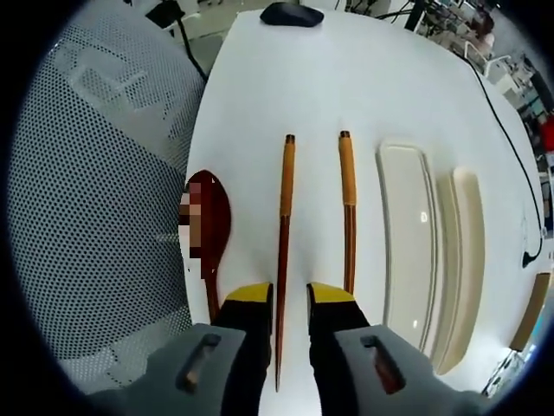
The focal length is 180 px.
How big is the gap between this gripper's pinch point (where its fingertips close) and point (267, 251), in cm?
3.2

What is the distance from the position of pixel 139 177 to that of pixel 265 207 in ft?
0.358

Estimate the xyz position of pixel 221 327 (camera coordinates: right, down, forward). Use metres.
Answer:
(-0.029, 0.055, 0.063)

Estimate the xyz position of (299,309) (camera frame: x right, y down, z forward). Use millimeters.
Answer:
(9, 80, 120)

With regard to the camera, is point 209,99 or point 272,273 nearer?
point 272,273

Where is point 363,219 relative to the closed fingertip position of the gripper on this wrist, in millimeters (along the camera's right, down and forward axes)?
(47, -42, 3)

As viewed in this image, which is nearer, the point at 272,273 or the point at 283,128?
the point at 272,273

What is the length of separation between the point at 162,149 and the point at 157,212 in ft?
0.187

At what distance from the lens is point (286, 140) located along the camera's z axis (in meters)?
0.141

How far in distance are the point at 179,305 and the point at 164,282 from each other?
0.100ft

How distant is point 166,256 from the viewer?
0.447 feet

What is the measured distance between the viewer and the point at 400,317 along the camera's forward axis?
0.372 feet

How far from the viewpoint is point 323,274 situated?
124 mm

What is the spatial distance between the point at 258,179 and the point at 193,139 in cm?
7.7

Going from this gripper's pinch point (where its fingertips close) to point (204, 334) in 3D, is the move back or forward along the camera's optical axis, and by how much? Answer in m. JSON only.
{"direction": "back", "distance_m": 0.073}

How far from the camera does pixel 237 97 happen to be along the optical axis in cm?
15.4

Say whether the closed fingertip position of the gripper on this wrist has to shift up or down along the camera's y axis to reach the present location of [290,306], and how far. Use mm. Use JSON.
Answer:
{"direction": "down", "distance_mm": 22}

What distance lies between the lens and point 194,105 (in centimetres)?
16.1

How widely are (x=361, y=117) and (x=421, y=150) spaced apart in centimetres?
7.1

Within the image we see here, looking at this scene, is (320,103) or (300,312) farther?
(320,103)

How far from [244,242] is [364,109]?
159mm

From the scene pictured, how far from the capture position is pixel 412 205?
0.130m

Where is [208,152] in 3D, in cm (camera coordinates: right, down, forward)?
(-6.8, -4.3, 14.3)

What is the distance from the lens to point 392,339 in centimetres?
4.7

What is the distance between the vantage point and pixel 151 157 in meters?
0.123
